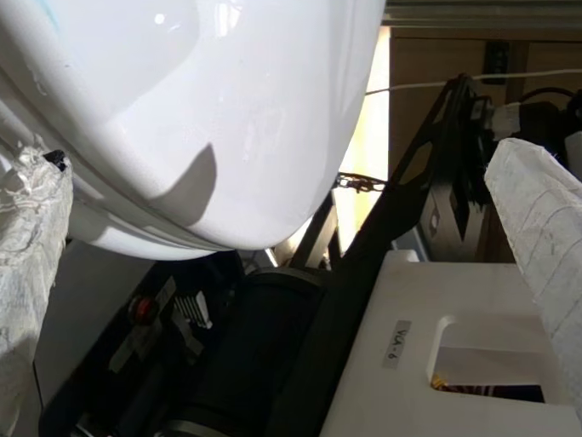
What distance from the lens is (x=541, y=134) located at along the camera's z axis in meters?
0.59

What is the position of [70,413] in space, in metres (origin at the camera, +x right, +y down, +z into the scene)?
(-0.172, 0.151, 0.418)

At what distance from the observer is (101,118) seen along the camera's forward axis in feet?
0.42

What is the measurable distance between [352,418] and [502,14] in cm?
124.0

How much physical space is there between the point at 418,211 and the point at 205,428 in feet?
0.81

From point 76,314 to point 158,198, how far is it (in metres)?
0.28

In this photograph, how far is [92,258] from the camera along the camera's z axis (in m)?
0.40

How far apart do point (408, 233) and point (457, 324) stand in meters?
0.10

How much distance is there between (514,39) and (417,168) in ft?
3.05

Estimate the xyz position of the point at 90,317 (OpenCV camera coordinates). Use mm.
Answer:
(-155, 76, 414)

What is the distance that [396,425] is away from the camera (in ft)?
1.10

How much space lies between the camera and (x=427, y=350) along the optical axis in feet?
1.22

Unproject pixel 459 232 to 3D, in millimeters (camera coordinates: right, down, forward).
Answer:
(168, 14, 582)

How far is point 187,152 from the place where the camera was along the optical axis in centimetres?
16.7

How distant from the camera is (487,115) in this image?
2.077ft

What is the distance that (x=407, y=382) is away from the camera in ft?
1.17

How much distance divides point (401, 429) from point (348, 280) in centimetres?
12.7

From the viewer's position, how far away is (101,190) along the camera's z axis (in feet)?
0.50
